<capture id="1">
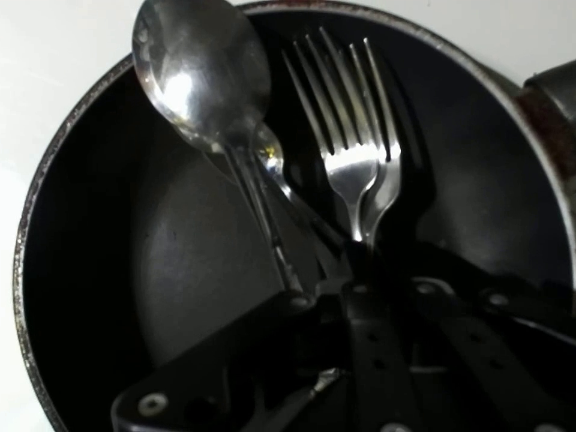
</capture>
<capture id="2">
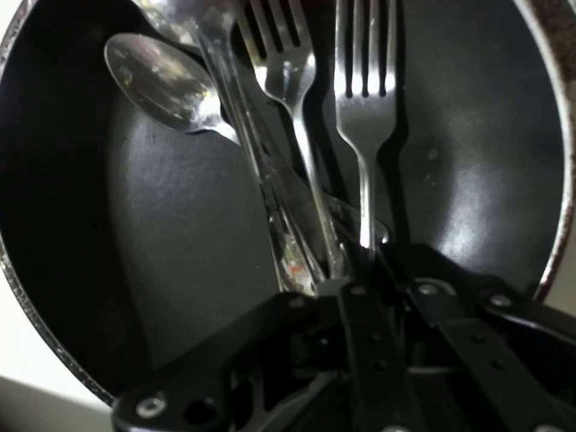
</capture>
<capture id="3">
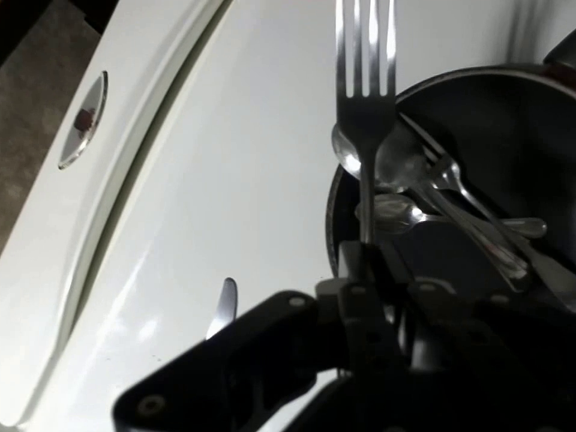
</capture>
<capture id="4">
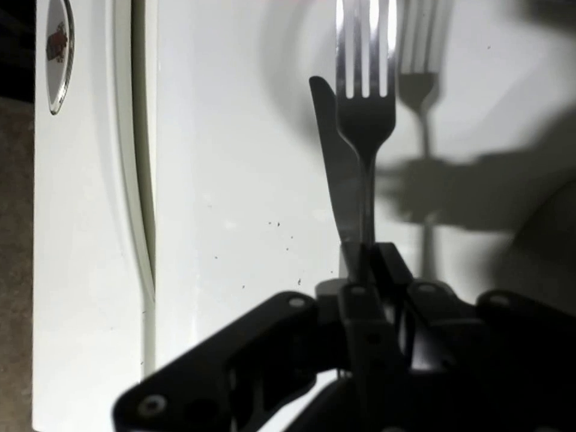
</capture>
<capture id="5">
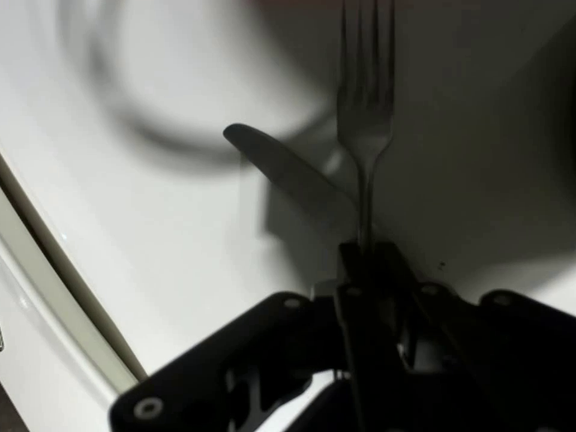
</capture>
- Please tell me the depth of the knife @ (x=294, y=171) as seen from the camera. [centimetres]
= 18.6
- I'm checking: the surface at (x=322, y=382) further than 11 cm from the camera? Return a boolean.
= True
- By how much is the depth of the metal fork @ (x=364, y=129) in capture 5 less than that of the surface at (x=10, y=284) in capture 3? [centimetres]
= 23.4
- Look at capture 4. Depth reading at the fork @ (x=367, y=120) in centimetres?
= 17.4
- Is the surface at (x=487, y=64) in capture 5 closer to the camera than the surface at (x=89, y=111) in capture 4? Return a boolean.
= True
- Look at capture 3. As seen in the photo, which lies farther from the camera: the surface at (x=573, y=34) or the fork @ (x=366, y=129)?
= surface at (x=573, y=34)
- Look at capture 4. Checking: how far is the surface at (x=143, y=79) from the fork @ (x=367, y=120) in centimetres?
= 17.5
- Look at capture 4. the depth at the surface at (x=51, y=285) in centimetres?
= 32.0
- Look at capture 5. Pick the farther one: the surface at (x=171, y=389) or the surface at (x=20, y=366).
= surface at (x=20, y=366)
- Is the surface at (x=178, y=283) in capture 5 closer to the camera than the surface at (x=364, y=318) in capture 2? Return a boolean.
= False
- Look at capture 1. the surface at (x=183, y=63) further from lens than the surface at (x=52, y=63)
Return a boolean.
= False
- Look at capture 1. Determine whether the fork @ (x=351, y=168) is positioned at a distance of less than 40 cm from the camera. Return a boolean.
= True
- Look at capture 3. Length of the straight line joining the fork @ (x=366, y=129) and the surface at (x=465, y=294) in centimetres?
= 19.0
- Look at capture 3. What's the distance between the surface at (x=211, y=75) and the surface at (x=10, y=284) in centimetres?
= 27.2
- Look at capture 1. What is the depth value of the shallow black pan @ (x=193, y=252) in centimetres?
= 19.8
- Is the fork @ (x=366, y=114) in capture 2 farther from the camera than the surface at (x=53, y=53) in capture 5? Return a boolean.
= False
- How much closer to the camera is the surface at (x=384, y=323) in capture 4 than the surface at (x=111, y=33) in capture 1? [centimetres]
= 10.0
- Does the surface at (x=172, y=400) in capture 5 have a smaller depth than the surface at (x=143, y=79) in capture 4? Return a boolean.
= True
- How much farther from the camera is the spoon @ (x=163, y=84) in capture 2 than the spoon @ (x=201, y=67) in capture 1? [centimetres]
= 2.6
